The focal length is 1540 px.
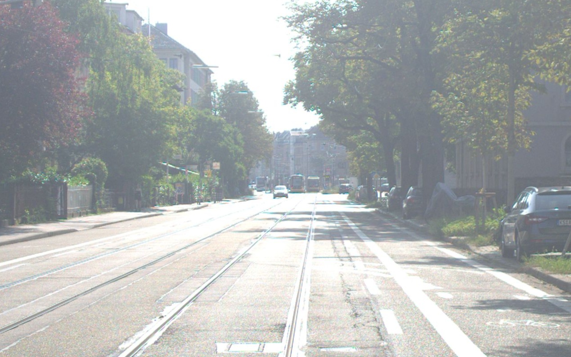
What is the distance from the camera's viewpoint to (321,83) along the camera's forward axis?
7973 centimetres

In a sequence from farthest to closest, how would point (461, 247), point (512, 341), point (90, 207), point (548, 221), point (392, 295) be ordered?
point (90, 207) > point (461, 247) > point (548, 221) > point (392, 295) > point (512, 341)

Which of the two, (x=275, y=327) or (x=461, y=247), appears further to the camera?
(x=461, y=247)

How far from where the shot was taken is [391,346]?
611 inches

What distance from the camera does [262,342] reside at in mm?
16005

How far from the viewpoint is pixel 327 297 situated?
74.5ft

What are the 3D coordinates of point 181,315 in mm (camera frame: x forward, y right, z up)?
(19782, -1341, -1743)

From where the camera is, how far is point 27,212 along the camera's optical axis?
58.5 metres

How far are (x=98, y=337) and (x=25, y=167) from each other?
40941mm

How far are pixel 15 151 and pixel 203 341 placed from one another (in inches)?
1568

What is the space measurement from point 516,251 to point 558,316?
40.4ft

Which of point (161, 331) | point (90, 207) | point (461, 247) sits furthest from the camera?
point (90, 207)

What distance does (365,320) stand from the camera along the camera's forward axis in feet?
61.5

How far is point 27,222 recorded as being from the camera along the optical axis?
58417 mm

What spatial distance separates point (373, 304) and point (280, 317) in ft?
8.17

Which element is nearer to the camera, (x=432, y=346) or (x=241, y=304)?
(x=432, y=346)

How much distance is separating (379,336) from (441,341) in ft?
2.87

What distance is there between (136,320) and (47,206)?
45.6 m

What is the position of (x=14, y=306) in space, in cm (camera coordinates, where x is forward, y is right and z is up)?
(2124, -372, -174)

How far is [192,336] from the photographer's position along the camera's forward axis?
55.2ft

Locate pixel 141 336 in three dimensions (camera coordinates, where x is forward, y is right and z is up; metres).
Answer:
(16.68, -1.56, -1.70)

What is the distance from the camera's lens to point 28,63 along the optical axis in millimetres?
55202

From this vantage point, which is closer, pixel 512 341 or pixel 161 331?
pixel 512 341
